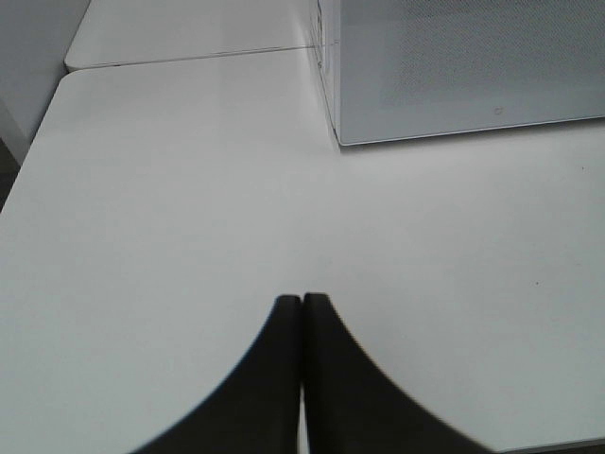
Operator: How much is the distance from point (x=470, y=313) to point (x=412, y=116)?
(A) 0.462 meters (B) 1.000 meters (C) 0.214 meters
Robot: C
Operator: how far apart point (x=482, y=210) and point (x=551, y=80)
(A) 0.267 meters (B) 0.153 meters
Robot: B
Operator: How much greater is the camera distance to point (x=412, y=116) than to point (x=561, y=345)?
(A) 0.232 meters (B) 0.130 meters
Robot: B
